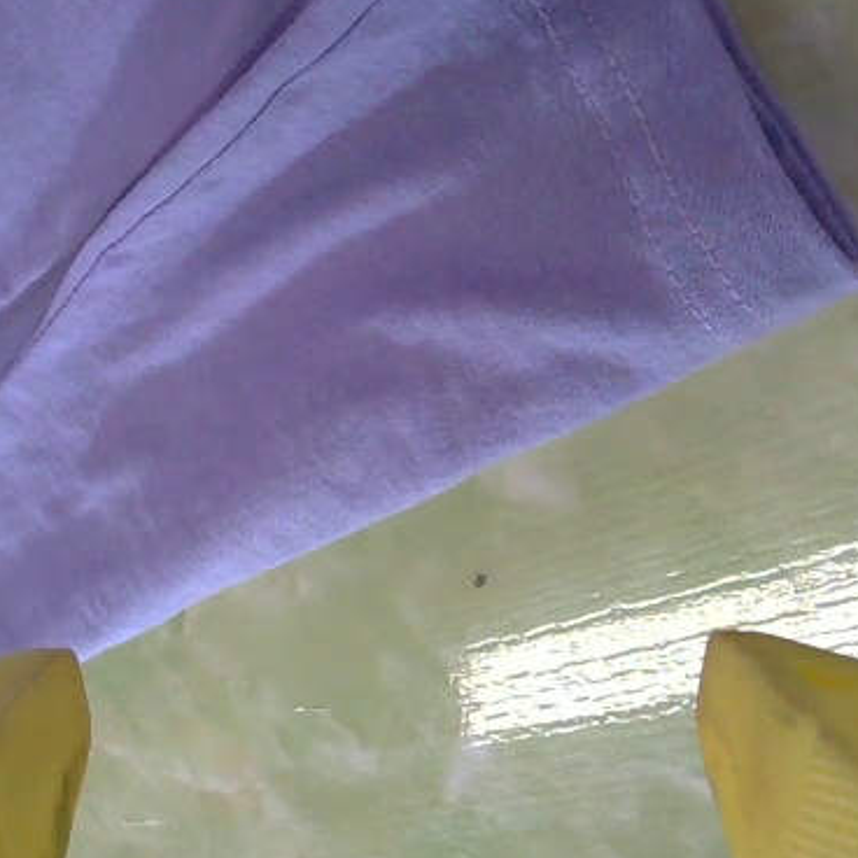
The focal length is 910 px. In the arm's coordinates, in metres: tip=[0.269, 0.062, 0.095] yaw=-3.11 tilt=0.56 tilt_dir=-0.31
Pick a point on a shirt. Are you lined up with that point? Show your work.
Shirt: at (649, 211)
Spot straight below the gripper: (624, 427)
Gap right in the image ≈ 0.006 m
Gap up in the image ≈ 0.041 m
Image right, in the arm's axes = (cos(yaw), sin(yaw)) = (cos(-3.11), sin(-3.11)) = (-1.000, -0.032)
Image up, in the arm's axes = (-sin(yaw), cos(yaw)) = (0.032, -1.000)
Move = gap right · image right + gap up · image up = 0.006 · (-1.000, -0.032) + 0.041 · (0.032, -1.000) = (-0.005, -0.041) m
Goal = tip + move = (0.269, 0.062) + (-0.005, -0.041) = (0.264, 0.021) m
Distance to move = √((-0.005)² + (-0.041)²) = 0.041 m
Lined up (within 0.02 m)? 0.041 ≥ 0.02, so no
